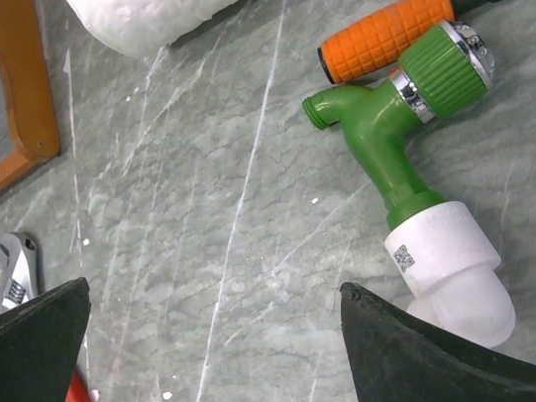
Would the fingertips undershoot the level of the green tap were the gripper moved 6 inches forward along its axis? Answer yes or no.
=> No.
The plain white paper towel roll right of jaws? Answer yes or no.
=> No.
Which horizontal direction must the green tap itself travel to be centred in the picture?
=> Left.
